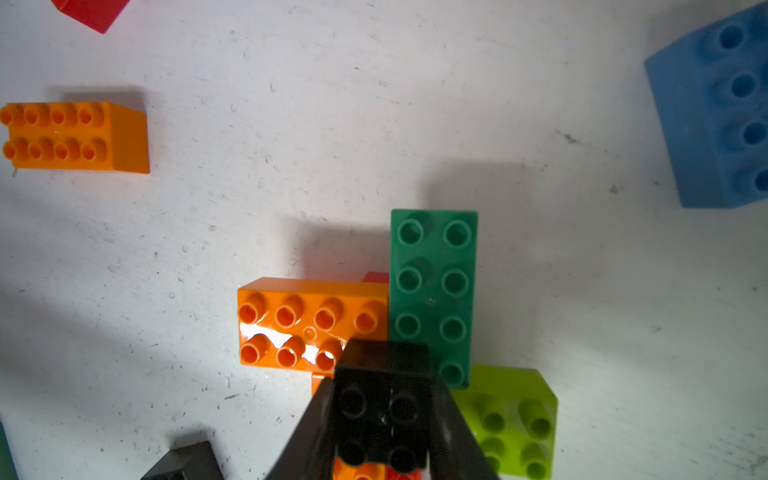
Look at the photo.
Prompt: What's the depth to the small black square at pixel (383, 419)? Tell me briefly.
Response: The z-distance from the camera to the small black square at pixel (383, 419) is 3.3 inches.

